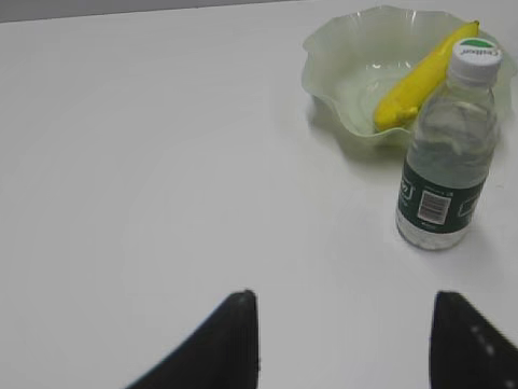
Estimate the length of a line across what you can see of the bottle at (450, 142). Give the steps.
Real span ≈ 5.3 cm
Opposite edges: (414, 132), (491, 154)
Span in the image = √((491 − 414)² + (154 − 132)²) = 80 px
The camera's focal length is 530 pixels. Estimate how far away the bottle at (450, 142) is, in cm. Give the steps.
Distance from the camera = focal length × real span ÷ span in the image = 530 × 5.3 ÷ 80 = 35.1 cm
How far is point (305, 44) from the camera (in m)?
0.526
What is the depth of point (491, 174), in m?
0.486
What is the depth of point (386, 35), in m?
0.581
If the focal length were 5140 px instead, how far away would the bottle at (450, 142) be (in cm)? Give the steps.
Distance from the camera = focal length × real span ÷ span in the image = 5140 × 5.3 ÷ 80 = 340.5 cm
